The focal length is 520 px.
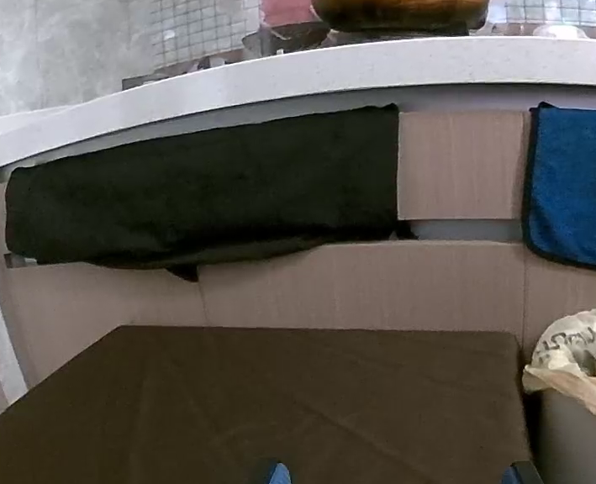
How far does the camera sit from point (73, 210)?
743mm

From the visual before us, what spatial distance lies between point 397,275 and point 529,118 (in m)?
0.249

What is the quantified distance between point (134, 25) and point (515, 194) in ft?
3.783

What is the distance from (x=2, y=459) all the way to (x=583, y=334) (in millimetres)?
650

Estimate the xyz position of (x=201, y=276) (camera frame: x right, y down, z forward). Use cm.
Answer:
(-13.8, 4.6, 72.7)

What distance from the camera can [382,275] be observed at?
0.635 metres

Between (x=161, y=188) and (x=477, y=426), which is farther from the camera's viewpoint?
(x=161, y=188)

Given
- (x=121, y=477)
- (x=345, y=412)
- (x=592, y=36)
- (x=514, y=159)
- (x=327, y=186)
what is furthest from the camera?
(x=592, y=36)

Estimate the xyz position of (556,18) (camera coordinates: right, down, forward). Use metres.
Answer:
(0.524, -0.511, 0.950)

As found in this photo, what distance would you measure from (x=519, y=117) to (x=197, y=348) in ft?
1.594

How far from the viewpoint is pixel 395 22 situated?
739mm

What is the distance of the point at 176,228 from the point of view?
683 millimetres

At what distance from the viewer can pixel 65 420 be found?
51.1 centimetres

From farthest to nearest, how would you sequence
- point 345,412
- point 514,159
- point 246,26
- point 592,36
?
point 246,26
point 592,36
point 514,159
point 345,412

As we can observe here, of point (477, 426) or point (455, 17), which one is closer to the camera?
point (477, 426)

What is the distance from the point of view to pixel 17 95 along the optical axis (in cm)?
96.3

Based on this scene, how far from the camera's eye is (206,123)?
670 millimetres

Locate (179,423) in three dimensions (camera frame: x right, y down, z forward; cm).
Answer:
(-12.3, 17.5, 48.4)

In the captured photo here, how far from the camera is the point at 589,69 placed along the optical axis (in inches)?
18.38

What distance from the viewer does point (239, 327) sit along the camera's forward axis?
0.725m

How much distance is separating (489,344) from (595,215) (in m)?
0.197

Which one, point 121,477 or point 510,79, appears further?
point 510,79
